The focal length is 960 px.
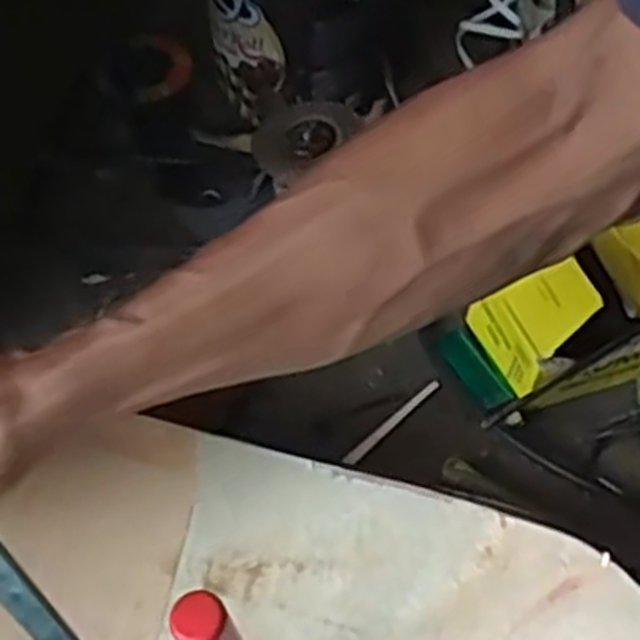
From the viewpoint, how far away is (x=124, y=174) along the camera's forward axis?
0.719 metres

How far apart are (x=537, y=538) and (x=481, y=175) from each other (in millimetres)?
182

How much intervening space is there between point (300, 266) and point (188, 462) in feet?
0.496

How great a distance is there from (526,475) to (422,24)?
1.384 feet

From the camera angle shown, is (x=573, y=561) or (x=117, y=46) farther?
(x=117, y=46)

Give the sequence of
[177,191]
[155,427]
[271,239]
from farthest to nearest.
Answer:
1. [177,191]
2. [155,427]
3. [271,239]

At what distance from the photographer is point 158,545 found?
0.483 meters

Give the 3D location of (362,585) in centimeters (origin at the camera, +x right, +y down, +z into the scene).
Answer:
(2.1, 13.3, 47.3)

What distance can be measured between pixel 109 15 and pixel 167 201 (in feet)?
0.811

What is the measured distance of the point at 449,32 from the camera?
33.38 inches

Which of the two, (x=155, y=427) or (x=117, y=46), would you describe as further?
(x=117, y=46)

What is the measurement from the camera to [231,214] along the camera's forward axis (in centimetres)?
70.2

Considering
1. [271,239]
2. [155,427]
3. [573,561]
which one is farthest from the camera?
[155,427]

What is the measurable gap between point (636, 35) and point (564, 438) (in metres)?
0.317

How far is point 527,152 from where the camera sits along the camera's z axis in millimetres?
382

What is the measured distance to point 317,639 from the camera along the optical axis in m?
0.463

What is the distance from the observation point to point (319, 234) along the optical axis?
1.289 ft

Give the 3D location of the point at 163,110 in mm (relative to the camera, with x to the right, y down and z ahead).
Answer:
(-124, -162, 759)

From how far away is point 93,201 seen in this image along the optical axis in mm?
703

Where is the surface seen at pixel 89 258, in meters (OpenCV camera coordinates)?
(-0.161, -0.042, 0.662)

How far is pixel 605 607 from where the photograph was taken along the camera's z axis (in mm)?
427

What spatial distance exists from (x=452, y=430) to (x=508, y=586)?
157 millimetres
